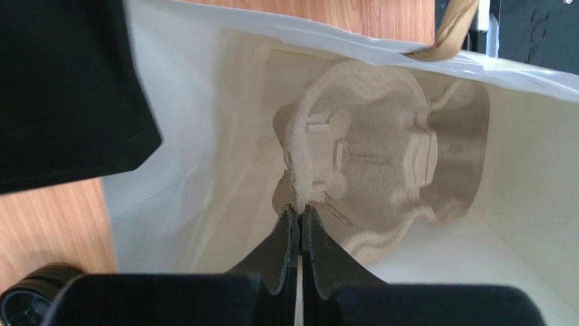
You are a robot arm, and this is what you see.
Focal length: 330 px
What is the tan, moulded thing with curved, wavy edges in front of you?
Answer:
A pulp cup carrier
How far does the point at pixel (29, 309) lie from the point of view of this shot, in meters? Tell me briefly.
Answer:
It's 0.401 m away.
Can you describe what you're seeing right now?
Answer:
I'm looking down into an open white bag on a wooden surface, with a moulded tan pulp cup carrier inside it and my black gripper fingers at the bottom of the view.
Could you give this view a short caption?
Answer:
Pulp cup carrier inside a white bag
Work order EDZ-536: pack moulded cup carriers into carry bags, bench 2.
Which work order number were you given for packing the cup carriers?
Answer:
The work order number is EDZ-536.
